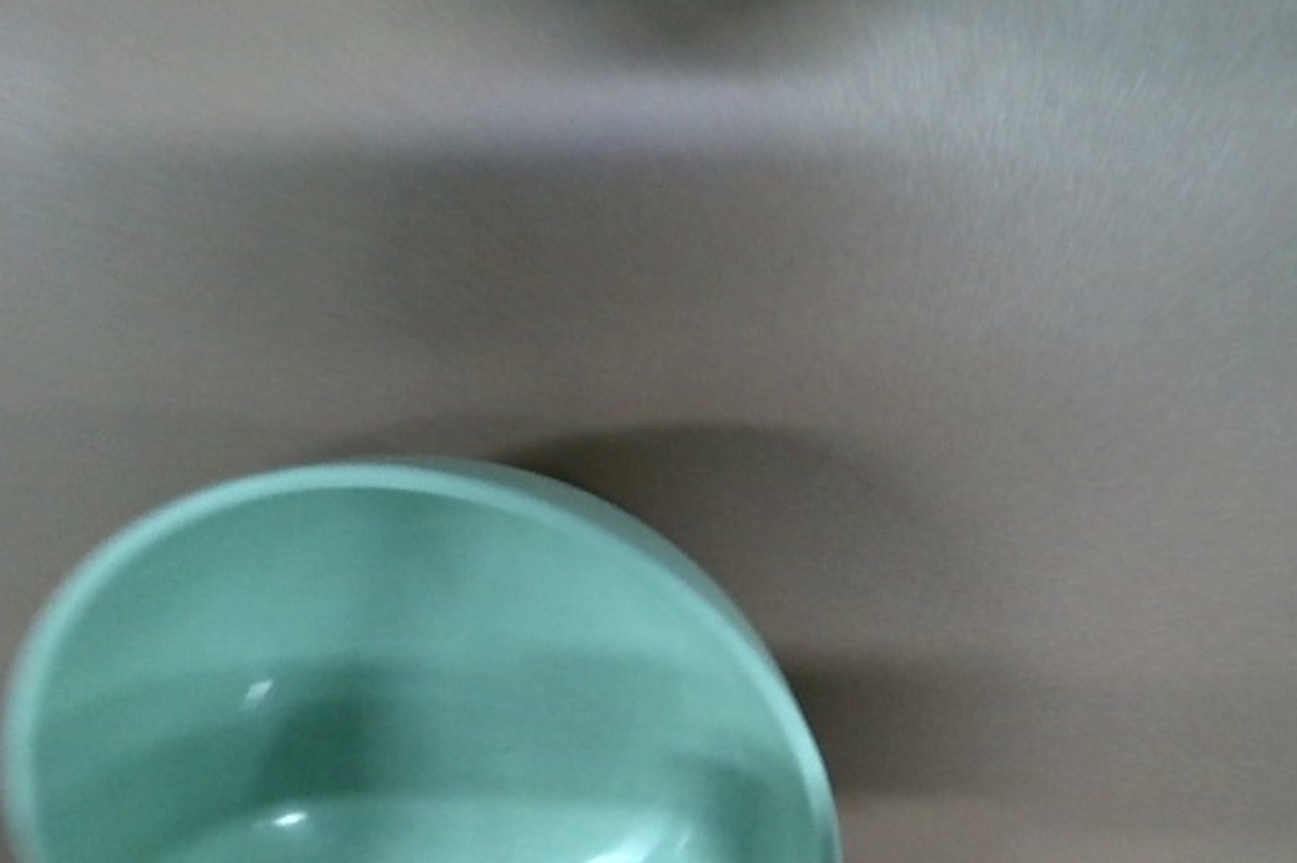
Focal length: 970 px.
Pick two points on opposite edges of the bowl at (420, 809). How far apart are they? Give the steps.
Physical size ~ 14.4 cm
Opposite edges: (1, 814), (834, 814)
Size in pixels = 834 - 1 = 833 px
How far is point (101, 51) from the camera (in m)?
0.169
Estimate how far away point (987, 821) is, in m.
0.216
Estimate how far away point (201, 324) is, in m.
0.186
